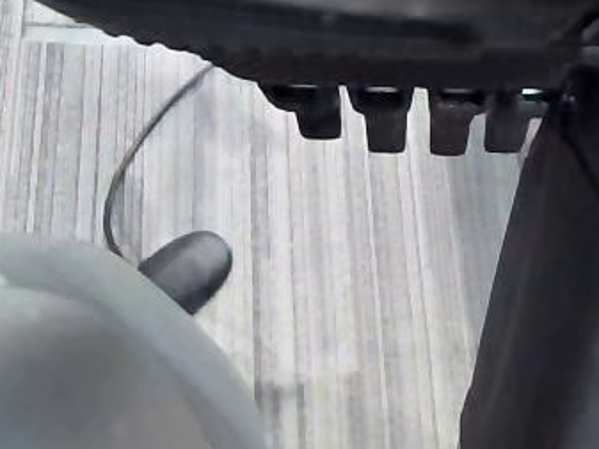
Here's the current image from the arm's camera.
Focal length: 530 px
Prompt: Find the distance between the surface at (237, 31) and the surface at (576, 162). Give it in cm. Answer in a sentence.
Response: The distance separating the surface at (237, 31) and the surface at (576, 162) is roughly 4.5 cm.

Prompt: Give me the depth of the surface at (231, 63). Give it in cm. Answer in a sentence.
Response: The estimated depth of the surface at (231, 63) from the camera is 8.0 cm.

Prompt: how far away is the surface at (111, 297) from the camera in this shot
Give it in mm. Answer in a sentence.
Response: The camera sees the surface at (111, 297) at a depth of 154 mm.

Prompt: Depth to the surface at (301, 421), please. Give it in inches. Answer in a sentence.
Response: From the lens, the surface at (301, 421) is about 23.7 in away.

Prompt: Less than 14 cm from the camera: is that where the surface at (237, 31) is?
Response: yes

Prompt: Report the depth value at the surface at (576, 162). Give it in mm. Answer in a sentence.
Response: The camera sees the surface at (576, 162) at a depth of 55 mm.

